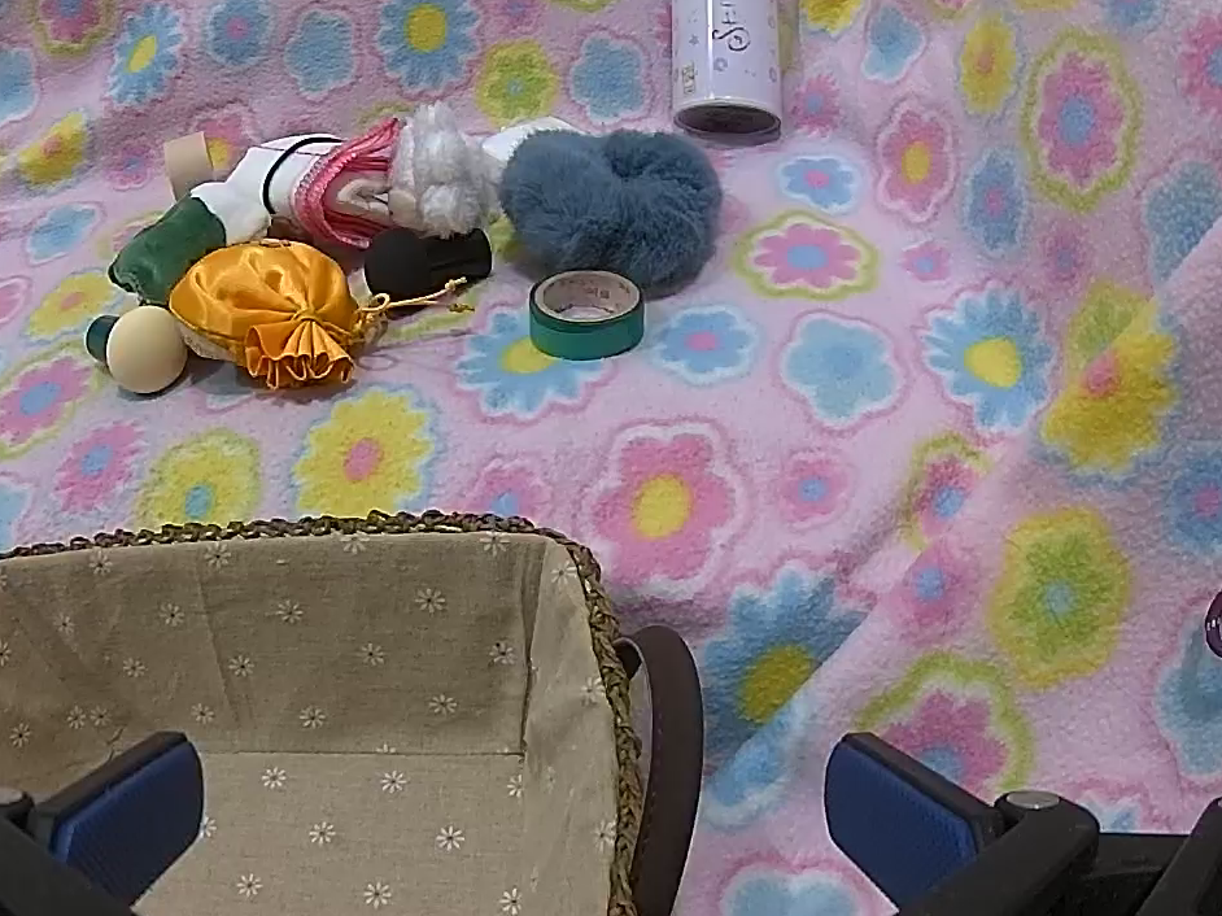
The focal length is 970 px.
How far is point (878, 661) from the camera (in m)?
0.293
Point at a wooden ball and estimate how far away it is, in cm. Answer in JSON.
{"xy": [148, 348], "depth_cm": 40.3}
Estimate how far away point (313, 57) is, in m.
0.553
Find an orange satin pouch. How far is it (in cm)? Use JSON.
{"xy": [271, 313], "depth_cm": 37.3}
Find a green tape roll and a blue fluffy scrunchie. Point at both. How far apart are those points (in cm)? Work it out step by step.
Green tape roll: at (585, 315), depth ≈ 39.3 cm
Blue fluffy scrunchie: at (611, 203), depth ≈ 40.2 cm
Offset across the image ≈ 5.3 cm
Depth offset = 40.2 - 39.3 = 0.9 cm
Total distance = sqrt(offset across the image^2 + depth offset^2) = sqrt(5.3^2 + 0.9^2) = 5.4 cm
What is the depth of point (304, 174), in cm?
43.5
